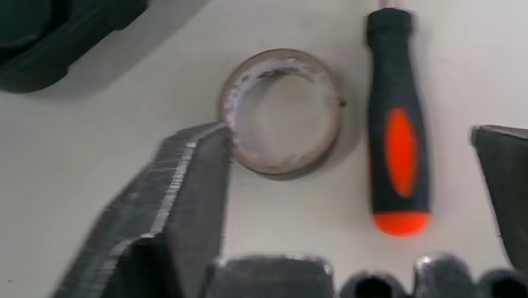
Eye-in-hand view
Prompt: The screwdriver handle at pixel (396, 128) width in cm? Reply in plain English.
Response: The screwdriver handle at pixel (396, 128) measures 2.1 centimeters across.

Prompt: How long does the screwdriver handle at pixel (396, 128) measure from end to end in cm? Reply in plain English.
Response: The estimated length of the screwdriver handle at pixel (396, 128) is 9.2 centimeters.

